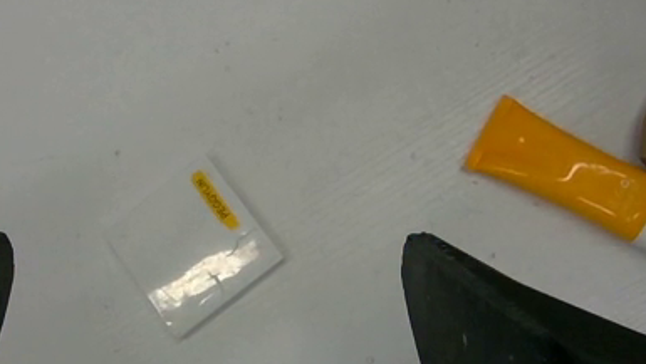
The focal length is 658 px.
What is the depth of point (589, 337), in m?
0.084
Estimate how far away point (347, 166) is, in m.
0.370
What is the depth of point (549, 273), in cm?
33.9
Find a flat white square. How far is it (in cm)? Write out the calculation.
Location: (193, 267)
Opposite edges: (138, 288), (245, 204)
Apparent size = √((245 - 138)² + (288 - 204)²) = 136 px
Physical size ≈ 7.7 cm
Distance = focal length · physical size / apparent size = 658 · 7.7 / 136 = 37.3 cm
